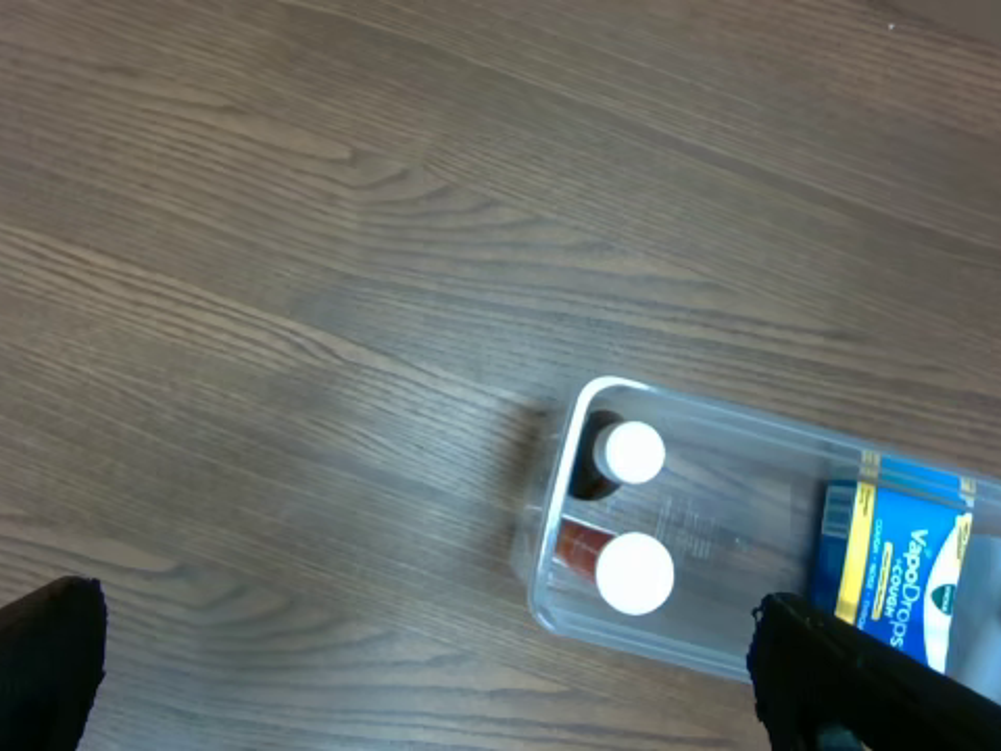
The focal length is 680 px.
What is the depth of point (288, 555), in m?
0.41
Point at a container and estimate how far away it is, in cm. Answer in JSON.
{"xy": [726, 507], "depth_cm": 44.3}
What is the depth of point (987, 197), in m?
0.49
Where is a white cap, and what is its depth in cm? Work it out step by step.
Position in the image: (635, 566)
Opposite edges: (633, 533), (633, 614)
Size in the image = 614 - 533 = 81 px
True size ≈ 3.4 cm
Distance from the camera = focal length * true size / size in the image = 680 * 3.4 / 81 = 28.5 cm
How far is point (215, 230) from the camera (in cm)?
42.9
